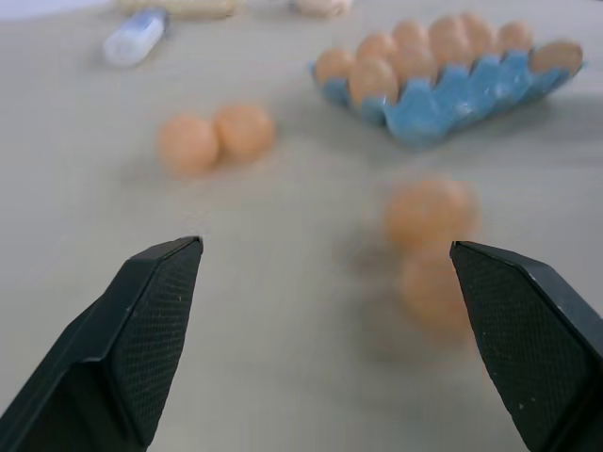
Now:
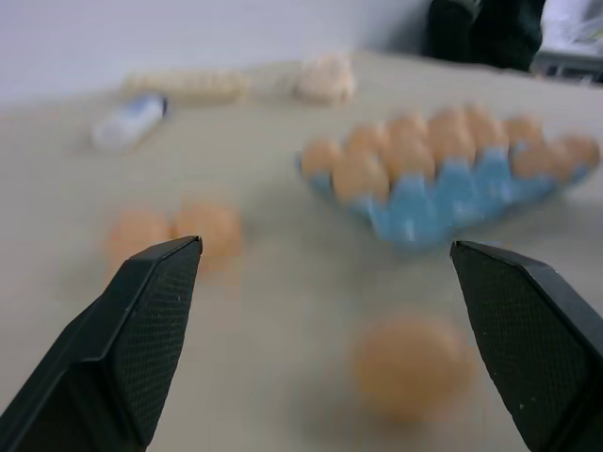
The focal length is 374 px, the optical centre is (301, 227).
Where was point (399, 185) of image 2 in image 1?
[407, 87]
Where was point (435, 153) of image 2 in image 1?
[438, 58]
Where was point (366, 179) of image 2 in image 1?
[379, 82]
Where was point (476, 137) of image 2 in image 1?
[474, 43]
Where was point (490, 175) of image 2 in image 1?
[486, 77]
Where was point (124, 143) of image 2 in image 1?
[135, 60]
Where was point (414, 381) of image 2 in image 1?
[432, 222]
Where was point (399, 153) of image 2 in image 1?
[407, 59]
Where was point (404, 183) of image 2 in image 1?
[412, 85]
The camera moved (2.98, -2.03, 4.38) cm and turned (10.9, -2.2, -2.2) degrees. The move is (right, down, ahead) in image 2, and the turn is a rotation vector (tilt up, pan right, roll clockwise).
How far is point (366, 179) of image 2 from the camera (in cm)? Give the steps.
In image 1: (379, 82)
Lens distortion: small
With the camera's turn undone = (379, 82) rotated by (-10.9, 2.2, 2.2) degrees = (394, 161)
Parallax in x = 394 − 366 = 28 px
Pixels from centre = 394 − 301 = 93 px
Depth = (focal length × move right − pixels from centre × move ahead) / parallax = (374 × 2.98 − 93 × 4.38) / 28 = (1114.52 − 407.34) / 28 = 707.18 / 28 = 25.3 cm
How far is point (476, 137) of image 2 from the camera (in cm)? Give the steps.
In image 1: (474, 43)
Lens distortion: small
With the camera's turn undone = (474, 43) rotated by (-10.9, 2.2, 2.2) degrees = (484, 129)
Parallax in x = 484 − 476 = 8 px, too small to triangulate
Depth ≈ 30.6 cm
